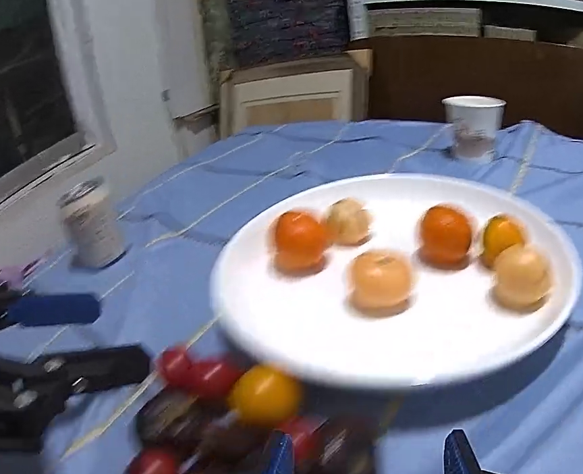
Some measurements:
The real-world distance between the drink can at column 93, row 225 and the yellow fruit at column 263, row 396 is approximately 0.322m.
The distance from the camera to the drink can at column 93, row 225 exceeds that to the white plate at column 299, row 314 by 0.142m.
The distance from the camera to the yellow fruit at column 263, row 396 is 0.196m.
Going straight from pixel column 84, row 283 to the white plate at column 299, row 314 covers 0.280m.
Pixel column 482, row 7 appears at a camera distance of 1.161m.
With pixel column 528, row 437 set to zero depth, the paper cup at column 472, row 127 sits at 0.320m.
Looking at pixel column 84, row 283 and pixel column 529, row 163, the camera sits closer to pixel column 84, row 283.
As far as I can tell, pixel column 144, row 117 is 1.533m from the camera.
